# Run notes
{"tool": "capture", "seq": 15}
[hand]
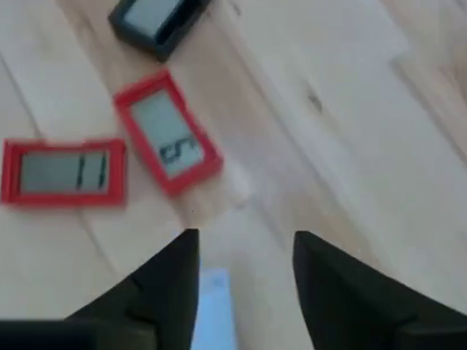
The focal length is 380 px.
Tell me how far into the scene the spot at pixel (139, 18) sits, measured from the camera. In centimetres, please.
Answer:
21.5 cm
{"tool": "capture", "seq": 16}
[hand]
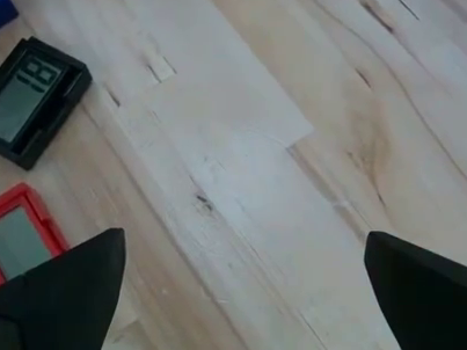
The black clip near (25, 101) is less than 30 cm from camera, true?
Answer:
yes
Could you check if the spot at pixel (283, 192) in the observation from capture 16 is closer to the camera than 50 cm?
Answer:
yes
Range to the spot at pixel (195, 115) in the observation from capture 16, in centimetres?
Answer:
20.6 cm
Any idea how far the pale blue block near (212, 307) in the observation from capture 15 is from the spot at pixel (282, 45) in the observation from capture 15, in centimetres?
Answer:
15.6 cm
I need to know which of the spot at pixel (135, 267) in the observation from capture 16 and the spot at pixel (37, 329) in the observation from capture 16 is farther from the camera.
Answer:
the spot at pixel (135, 267) in the observation from capture 16
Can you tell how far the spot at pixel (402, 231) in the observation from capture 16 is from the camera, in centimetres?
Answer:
20.0 cm
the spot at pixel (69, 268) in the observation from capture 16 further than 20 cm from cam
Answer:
no
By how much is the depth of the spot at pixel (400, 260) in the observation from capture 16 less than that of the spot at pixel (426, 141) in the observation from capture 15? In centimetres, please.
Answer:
13.3 cm
